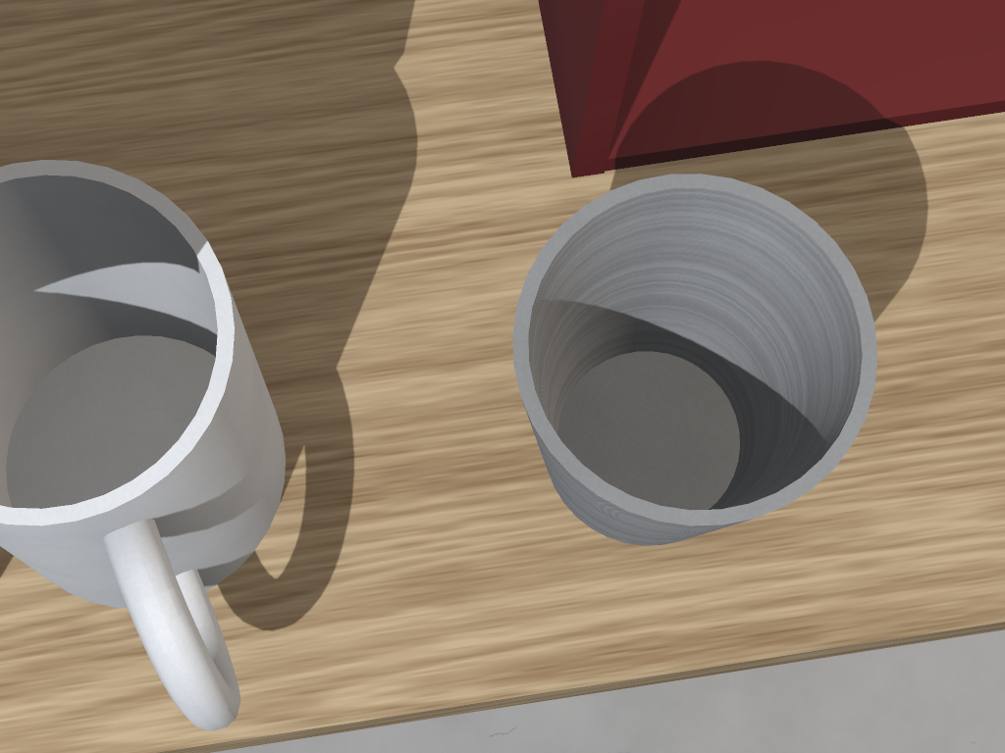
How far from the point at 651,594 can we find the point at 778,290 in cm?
8.5

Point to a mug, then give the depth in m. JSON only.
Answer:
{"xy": [121, 405], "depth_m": 0.430}

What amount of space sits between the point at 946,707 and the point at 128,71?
0.771 meters

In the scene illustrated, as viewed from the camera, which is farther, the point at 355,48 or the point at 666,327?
the point at 355,48

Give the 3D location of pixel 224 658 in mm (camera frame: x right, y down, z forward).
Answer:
(-59, 59, 386)

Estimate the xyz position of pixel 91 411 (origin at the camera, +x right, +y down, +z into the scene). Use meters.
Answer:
(-0.096, 0.008, 0.430)

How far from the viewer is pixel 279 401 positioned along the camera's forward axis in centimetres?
43.6

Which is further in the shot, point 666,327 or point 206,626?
point 666,327

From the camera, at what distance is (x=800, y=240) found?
0.363 m

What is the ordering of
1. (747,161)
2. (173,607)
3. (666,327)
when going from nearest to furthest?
(173,607)
(666,327)
(747,161)

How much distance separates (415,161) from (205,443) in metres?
0.145

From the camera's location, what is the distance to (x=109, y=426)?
42.9cm

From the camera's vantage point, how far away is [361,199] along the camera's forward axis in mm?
449

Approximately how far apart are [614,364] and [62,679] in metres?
0.147

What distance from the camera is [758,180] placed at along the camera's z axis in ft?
1.489

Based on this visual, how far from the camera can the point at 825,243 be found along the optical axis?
0.358 metres

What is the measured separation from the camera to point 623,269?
1.281 feet

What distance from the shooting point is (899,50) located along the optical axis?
1.493 ft
